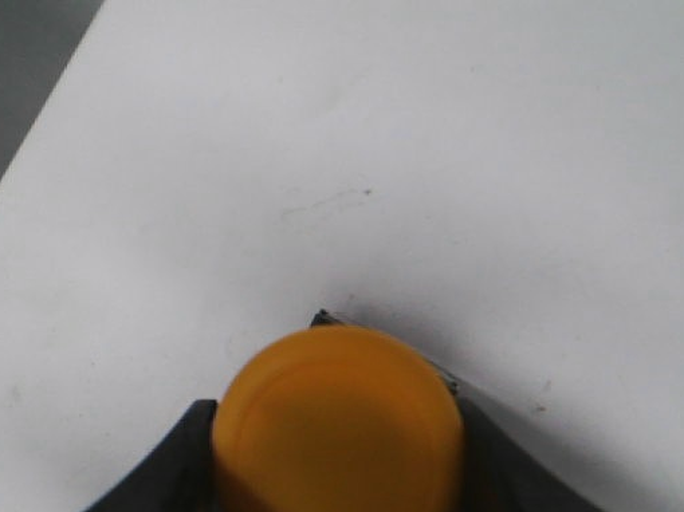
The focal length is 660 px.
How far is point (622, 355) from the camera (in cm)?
16.8
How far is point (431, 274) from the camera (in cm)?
17.3
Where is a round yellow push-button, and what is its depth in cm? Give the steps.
Pixel: (339, 429)
Edge pixels: (215, 457), (462, 457)
Size in pixels = 462 - 215 = 247 px
Physical size ≈ 3.8 cm
Depth = focal length · physical size / size in pixels = 660 · 3.8 / 247 = 10.2 cm
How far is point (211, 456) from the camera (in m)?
0.104
